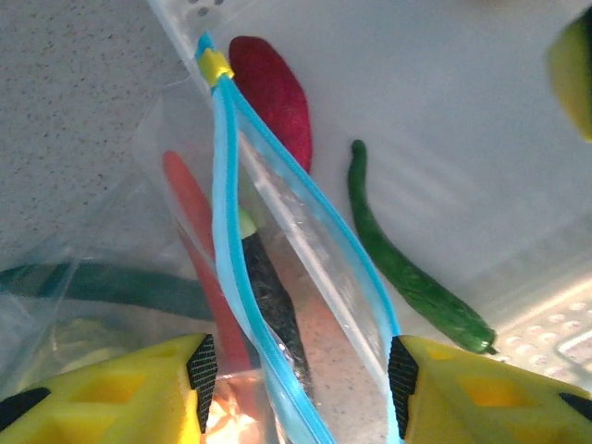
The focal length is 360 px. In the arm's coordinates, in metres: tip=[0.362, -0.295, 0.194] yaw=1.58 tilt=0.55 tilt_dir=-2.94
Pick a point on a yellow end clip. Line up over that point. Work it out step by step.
Yellow end clip: at (215, 67)
Spot straight below the gripper: (324, 299)
Error right in the image ≈ -0.041 m
Error up in the image ≈ 0.102 m
Image right, in the arm's axes = (cos(yaw), sin(yaw)) = (cos(1.58), sin(1.58)) = (-0.009, 1.000)
Image up, in the arm's axes = (-sin(yaw), cos(yaw)) = (-1.000, -0.009)
Move = error right × image right + error up × image up = -0.041 × (-0.009, 1.000) + 0.102 × (-1.000, -0.009) = (-0.102, -0.042) m
New position = tip + move = (0.362, -0.295) + (-0.102, -0.042) = (0.260, -0.337) m
Length of the move = √((-0.102)² + (-0.042)²) = 0.110 m
Lined up before the move (within 0.02 m)? 0.110 ≥ 0.02, so no
